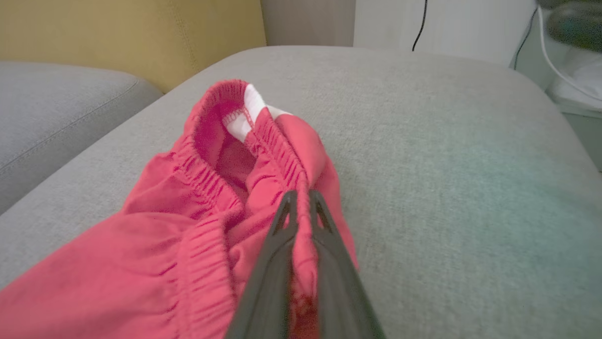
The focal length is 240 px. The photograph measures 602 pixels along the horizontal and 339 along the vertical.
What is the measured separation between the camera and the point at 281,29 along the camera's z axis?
673 mm

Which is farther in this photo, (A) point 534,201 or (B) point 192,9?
(B) point 192,9

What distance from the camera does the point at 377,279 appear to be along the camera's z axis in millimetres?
121

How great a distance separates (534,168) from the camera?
0.604 feet

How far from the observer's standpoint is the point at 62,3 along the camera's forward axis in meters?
0.478

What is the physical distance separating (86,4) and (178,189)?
1.930 ft

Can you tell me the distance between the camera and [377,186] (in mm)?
167

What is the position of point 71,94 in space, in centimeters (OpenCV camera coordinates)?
(-39.2, -12.9, 40.5)

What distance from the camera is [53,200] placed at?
183 millimetres

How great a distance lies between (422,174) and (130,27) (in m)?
0.568

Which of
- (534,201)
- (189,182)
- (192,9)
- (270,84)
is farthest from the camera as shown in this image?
(192,9)

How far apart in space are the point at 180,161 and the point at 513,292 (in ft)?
0.611

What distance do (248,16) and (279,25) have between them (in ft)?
0.313

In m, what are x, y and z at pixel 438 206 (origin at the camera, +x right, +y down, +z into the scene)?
(0.089, 0.024, 0.155)

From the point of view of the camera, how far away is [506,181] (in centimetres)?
17.3

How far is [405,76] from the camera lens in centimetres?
30.4

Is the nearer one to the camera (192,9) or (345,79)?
(345,79)

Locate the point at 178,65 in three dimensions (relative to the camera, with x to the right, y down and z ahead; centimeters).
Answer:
(-24.8, -21.0, 49.7)

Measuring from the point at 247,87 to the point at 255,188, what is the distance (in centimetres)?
6.0

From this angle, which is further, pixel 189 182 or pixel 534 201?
pixel 534 201

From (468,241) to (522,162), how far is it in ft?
0.348

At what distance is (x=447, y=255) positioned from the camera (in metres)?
0.131

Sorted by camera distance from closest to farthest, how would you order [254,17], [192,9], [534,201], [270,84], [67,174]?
[534,201]
[67,174]
[270,84]
[192,9]
[254,17]
